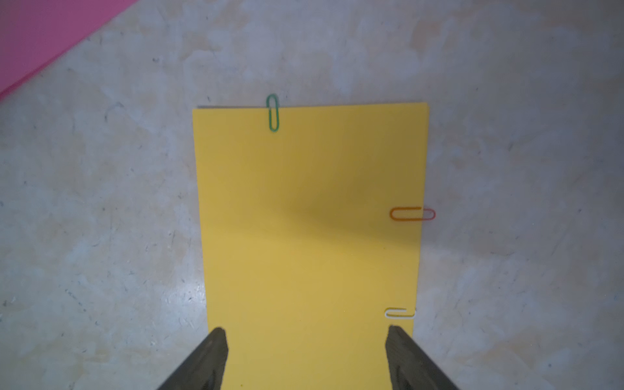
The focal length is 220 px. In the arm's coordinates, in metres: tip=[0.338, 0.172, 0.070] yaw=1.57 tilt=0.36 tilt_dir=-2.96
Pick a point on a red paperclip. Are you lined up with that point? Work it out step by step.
Red paperclip: pixel (397, 209)
Spot straight below the gripper: (315, 276)
Error right in the image ≈ 0.053 m
Error up in the image ≈ 0.045 m
Image right, in the arm's axes = (cos(yaw), sin(yaw)) = (cos(1.57), sin(1.57)) = (0.001, 1.000)
Image up, in the arm's axes = (-sin(yaw), cos(yaw)) = (-1.000, 0.001)
Move = error right × image right + error up × image up = 0.053 × (0.001, 1.000) + 0.045 × (-1.000, 0.001) = (-0.045, 0.053) m
Target = tip + move = (0.338, 0.172) + (-0.045, 0.053) = (0.293, 0.225) m
Distance to move = √((-0.045)² + 0.053²) = 0.070 m
Lined up (within 0.02 m)? 0.070 ≥ 0.02, so no
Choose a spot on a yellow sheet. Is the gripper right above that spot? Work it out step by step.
Yellow sheet: pixel (310, 259)
Spot straight below the gripper: (315, 276)
Error right in the image ≈ -0.003 m
Error up in the image ≈ 0.012 m
Image right, in the arm's axes = (cos(yaw), sin(yaw)) = (cos(1.57), sin(1.57)) = (0.001, 1.000)
Image up, in the arm's axes = (-sin(yaw), cos(yaw)) = (-1.000, 0.001)
Move = error right × image right + error up × image up = -0.003 × (0.001, 1.000) + 0.012 × (-1.000, 0.001) = (-0.012, -0.003) m
Target = tip + move = (0.338, 0.172) + (-0.012, -0.003) = (0.326, 0.169) m
Distance to move = √((-0.012)² + (-0.003)²) = 0.012 m
Lined up (within 0.02 m)? 0.012 < 0.02, so yes
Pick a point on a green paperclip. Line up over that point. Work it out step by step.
Green paperclip: pixel (271, 95)
Spot straight below the gripper: (315, 276)
Error right in the image ≈ -0.028 m
Error up in the image ≈ 0.111 m
Image right, in the arm's axes = (cos(yaw), sin(yaw)) = (cos(1.57), sin(1.57)) = (0.001, 1.000)
Image up, in the arm's axes = (-sin(yaw), cos(yaw)) = (-1.000, 0.001)
Move = error right × image right + error up × image up = -0.028 × (0.001, 1.000) + 0.111 × (-1.000, 0.001) = (-0.111, -0.028) m
Target = tip + move = (0.338, 0.172) + (-0.111, -0.028) = (0.227, 0.144) m
Distance to move = √((-0.111)² + (-0.028)²) = 0.114 m
Lined up to begin with (within 0.02 m)? 0.114 ≥ 0.02, so no
